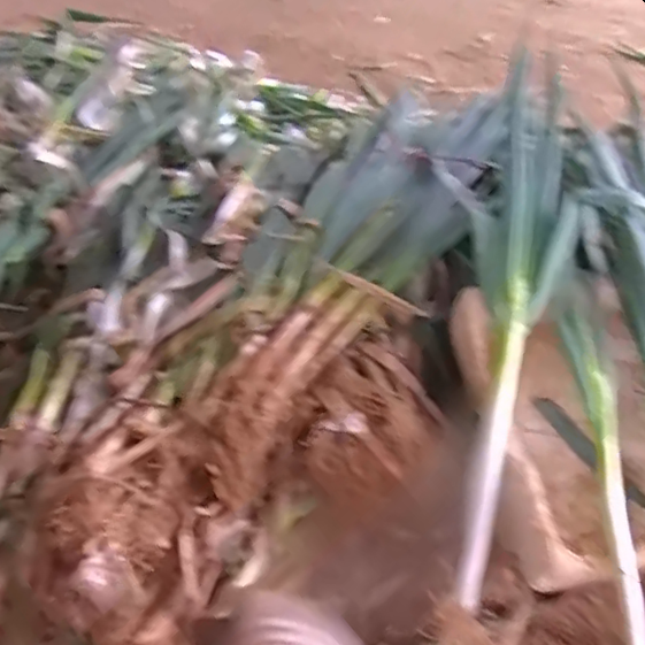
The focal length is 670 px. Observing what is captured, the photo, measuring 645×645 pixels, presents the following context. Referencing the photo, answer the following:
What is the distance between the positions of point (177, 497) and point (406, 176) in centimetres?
64.6

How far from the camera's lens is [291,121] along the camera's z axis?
5.228ft

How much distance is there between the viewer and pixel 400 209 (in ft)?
3.56

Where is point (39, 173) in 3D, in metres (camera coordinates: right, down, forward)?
(-0.625, -0.331, 1.485)

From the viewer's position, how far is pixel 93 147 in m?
1.55

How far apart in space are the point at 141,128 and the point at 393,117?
0.60m

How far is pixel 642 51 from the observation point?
1960 millimetres

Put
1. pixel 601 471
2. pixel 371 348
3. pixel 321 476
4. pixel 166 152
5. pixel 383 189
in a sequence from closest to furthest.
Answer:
pixel 601 471
pixel 321 476
pixel 371 348
pixel 383 189
pixel 166 152

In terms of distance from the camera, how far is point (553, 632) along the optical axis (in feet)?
2.82

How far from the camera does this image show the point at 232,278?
106.3 centimetres

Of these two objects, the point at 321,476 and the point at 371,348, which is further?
the point at 371,348

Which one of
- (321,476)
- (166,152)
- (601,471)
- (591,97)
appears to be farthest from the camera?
(591,97)

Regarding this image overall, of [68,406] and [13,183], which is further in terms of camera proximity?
[13,183]

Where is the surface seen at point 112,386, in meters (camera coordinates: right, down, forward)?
(-0.317, 0.097, 1.013)

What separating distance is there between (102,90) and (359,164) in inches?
28.13

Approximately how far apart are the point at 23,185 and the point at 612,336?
1273mm

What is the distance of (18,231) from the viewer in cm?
143.6

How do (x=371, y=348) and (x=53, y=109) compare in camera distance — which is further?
(x=53, y=109)

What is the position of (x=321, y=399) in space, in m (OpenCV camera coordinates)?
(-0.002, 0.106, 0.922)

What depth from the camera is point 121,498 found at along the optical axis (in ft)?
2.87

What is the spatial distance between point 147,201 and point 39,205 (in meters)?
0.31

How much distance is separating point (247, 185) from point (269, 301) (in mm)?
301

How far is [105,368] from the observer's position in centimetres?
104.5
